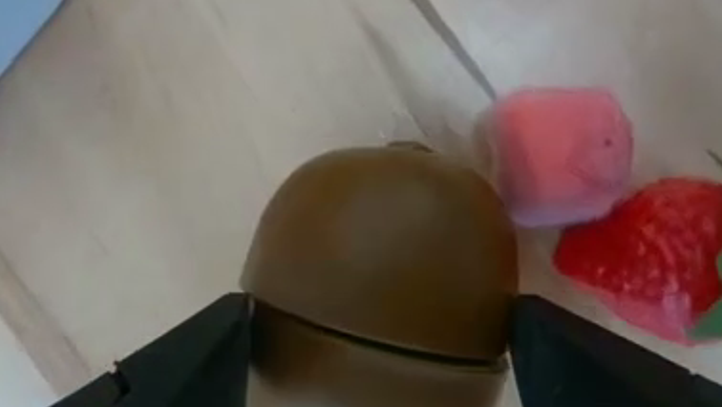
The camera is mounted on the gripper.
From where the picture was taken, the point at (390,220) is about 4.1 inches away.
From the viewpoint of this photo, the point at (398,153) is 4.4 inches away.
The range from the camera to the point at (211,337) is 3.3 inches.
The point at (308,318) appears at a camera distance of 4.0 inches.
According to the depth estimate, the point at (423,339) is 4.0 inches from the camera.
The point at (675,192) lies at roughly 4.5 inches from the camera.
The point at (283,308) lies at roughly 4.1 inches from the camera.
